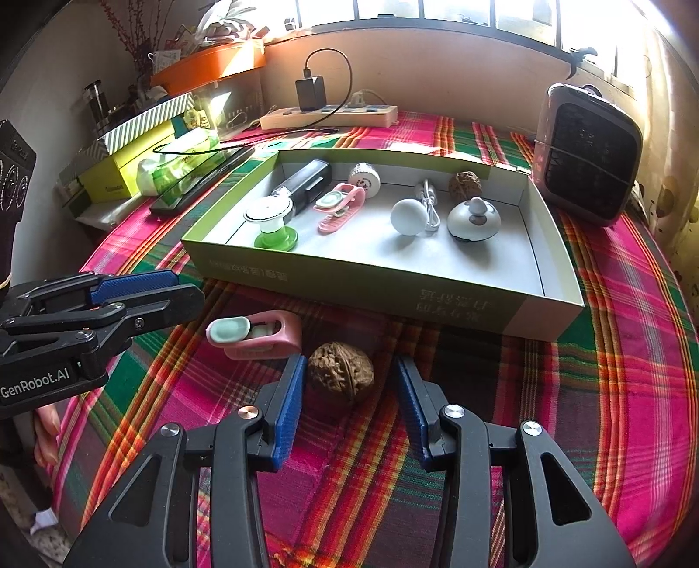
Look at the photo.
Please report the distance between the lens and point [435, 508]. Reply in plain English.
The distance from the camera to point [435, 508] comes out to 3 in.
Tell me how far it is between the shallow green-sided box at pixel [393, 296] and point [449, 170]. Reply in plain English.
In the real scene, the shallow green-sided box at pixel [393, 296] and point [449, 170] are separated by 6 in, point to point.
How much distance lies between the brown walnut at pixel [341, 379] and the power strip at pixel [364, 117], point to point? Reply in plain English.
Taking depth into account, the brown walnut at pixel [341, 379] and the power strip at pixel [364, 117] are 16 in apart.
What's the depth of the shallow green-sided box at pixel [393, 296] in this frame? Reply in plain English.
The shallow green-sided box at pixel [393, 296] has a depth from the camera of 5 in.
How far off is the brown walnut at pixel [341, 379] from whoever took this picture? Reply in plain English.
The camera sees the brown walnut at pixel [341, 379] at a depth of 4 in.
